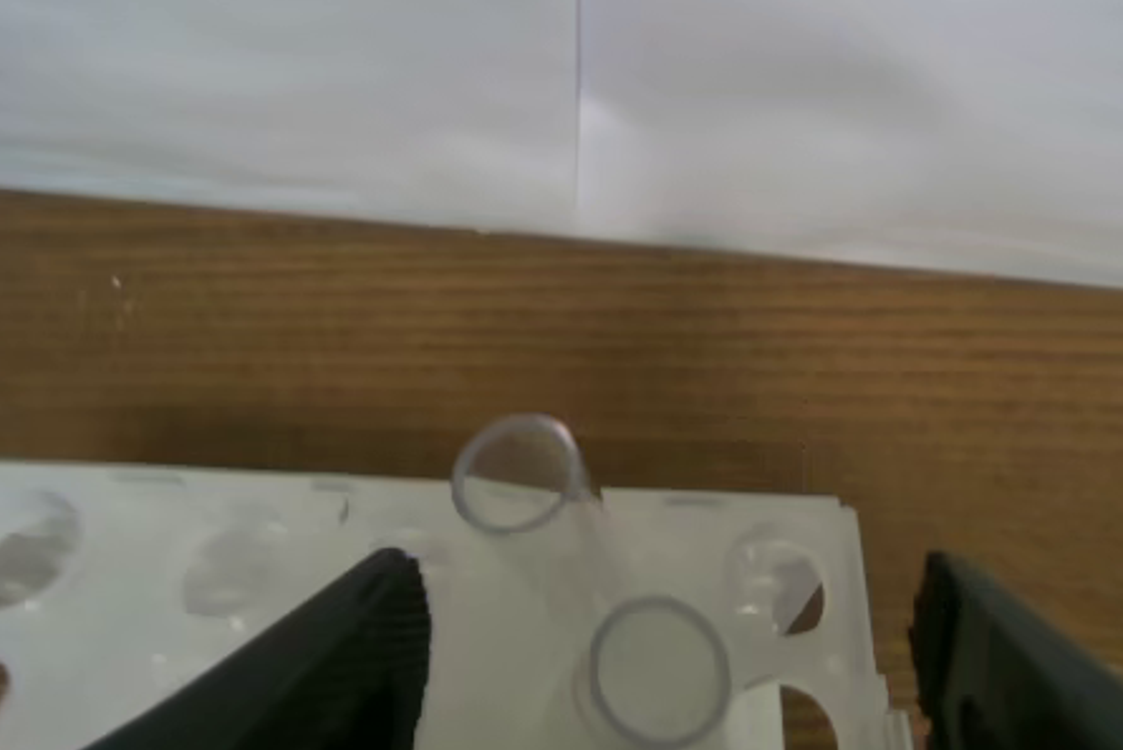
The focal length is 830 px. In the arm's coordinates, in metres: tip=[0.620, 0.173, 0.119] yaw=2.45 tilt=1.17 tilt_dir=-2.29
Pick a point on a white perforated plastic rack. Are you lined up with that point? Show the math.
White perforated plastic rack: at (92, 577)
Where the gripper would land if lowered straight down: (652, 687)
Gap right in the picture ≈ -0.087 m
Gap up in the picture ≈ 0.011 m
Picture right, in the arm's axes = (cos(yaw), sin(yaw)) = (cos(2.45), sin(2.45)) = (-0.770, 0.638)
Picture up, in the arm's axes = (-sin(yaw), cos(yaw)) = (-0.638, -0.770)
Move = gap right × picture right + gap up × picture up = -0.087 × (-0.770, 0.638) + 0.011 × (-0.638, -0.770) = (0.060, -0.064) m
New position = tip + move = (0.620, 0.173) + (0.060, -0.064) = (0.680, 0.109) m
Distance to move = √(0.060² + (-0.064)²) = 0.088 m
Lined up (within 0.02 m)? 0.088 ≥ 0.02, so no
